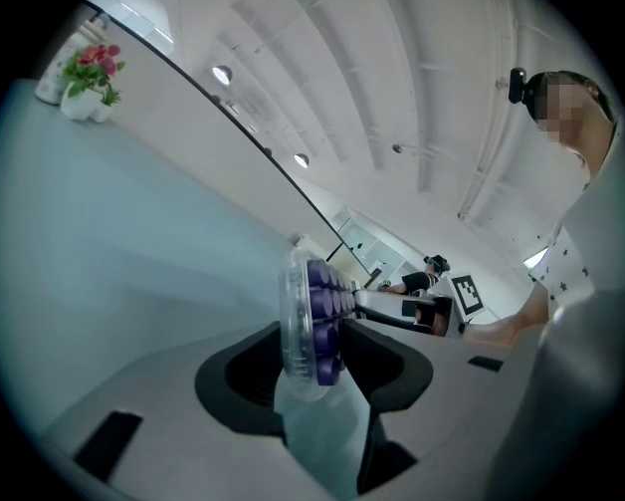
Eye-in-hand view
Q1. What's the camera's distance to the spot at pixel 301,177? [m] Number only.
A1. 5.54

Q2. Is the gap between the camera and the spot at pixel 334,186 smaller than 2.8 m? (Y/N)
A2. N

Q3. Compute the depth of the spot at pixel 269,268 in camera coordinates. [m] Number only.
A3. 0.37

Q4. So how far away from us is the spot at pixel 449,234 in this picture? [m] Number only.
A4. 2.60

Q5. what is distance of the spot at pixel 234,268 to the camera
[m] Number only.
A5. 0.25

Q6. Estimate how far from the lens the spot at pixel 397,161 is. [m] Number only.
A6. 3.08

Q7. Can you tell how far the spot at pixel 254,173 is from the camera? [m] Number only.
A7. 0.55

